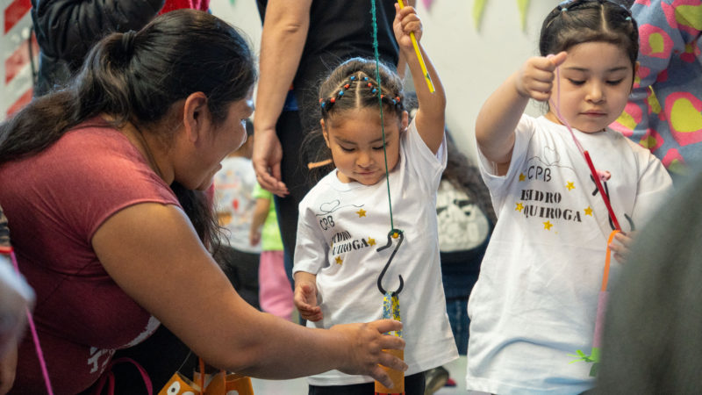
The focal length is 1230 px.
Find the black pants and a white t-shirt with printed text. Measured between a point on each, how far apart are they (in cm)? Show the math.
Black pants: pixel (292, 180), depth ≈ 219.1 cm
White t-shirt with printed text: pixel (359, 259), depth ≈ 202.5 cm
Gap across the image ≈ 17.7 cm
Depth gap = 219.1 - 202.5 = 16.6 cm
Straight-line distance = √(gap across the image² + depth gap²) = √(17.7² + 16.6²) = 24.3 cm
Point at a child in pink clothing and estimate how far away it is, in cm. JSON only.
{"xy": [270, 257], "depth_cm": 347.1}
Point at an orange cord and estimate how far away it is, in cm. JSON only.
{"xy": [608, 261], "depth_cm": 195.9}
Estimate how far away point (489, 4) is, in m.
2.04
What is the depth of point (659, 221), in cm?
122.2
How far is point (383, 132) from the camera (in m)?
2.01
